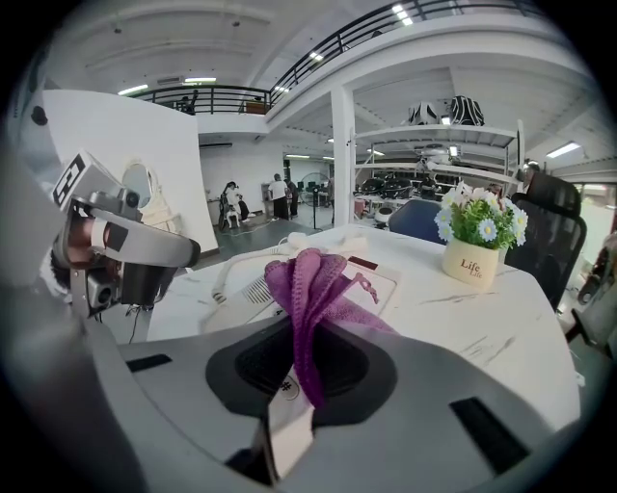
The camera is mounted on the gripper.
The purple cloth at pixel <310, 281> sits 0.104 m from the camera.
The point at <393, 233> sits 0.491 m from the camera.
The point at <200, 206> sits 1.810 m from the camera.
